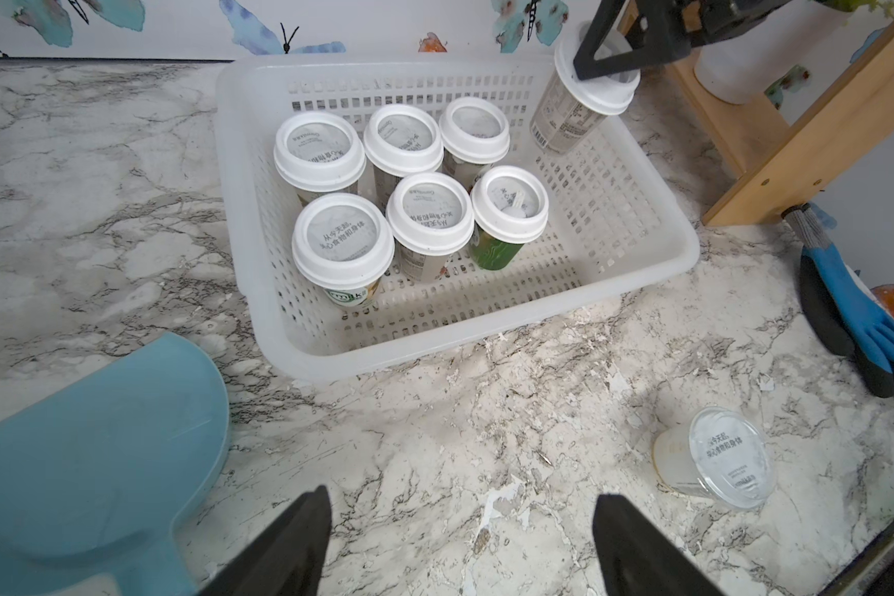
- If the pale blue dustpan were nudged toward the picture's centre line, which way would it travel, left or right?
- right
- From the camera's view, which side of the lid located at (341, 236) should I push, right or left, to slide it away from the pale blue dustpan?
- left
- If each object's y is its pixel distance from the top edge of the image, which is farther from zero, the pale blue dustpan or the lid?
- the pale blue dustpan
